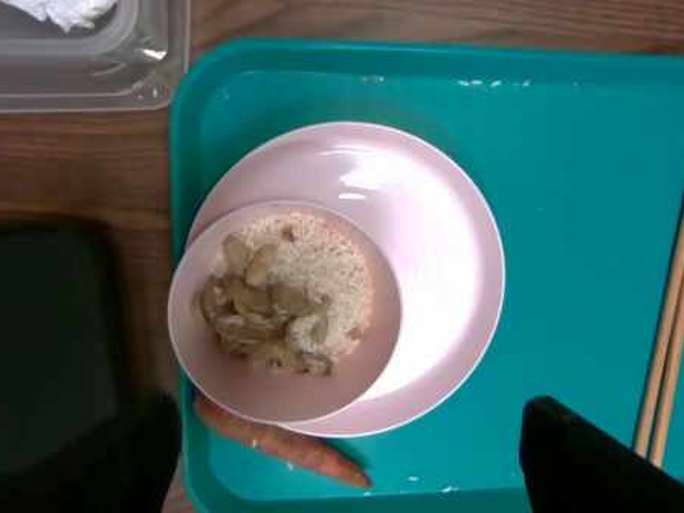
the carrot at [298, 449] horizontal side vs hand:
left
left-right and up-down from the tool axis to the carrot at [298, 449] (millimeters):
left 33 and down 172
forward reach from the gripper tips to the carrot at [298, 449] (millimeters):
141
